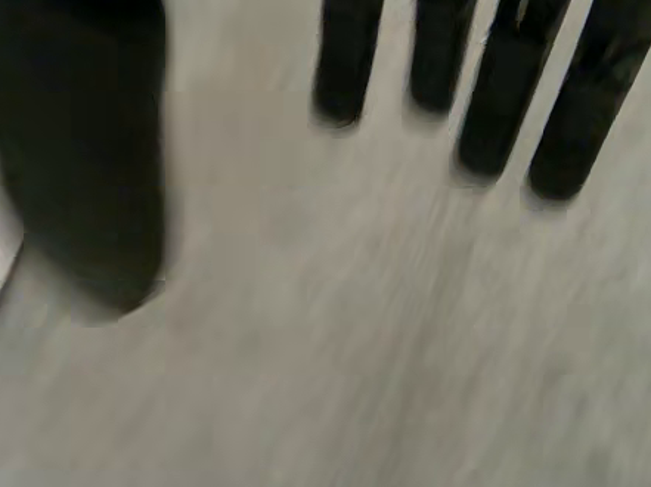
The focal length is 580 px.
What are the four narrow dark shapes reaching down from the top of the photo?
They look like the fingers of a robot hand or gripper.
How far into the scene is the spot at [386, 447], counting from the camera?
0.565 meters from the camera.
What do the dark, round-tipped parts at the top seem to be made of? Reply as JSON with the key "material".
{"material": "plastic or rubber"}
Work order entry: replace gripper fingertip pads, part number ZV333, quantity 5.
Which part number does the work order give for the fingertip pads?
ZV333
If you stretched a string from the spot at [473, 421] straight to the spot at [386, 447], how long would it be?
My estimate is 0.089 meters.
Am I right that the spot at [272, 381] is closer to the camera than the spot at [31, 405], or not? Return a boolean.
true
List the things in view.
Black gripper fingers, a pale greyish surface
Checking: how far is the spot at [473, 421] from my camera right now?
Around 0.545 meters.
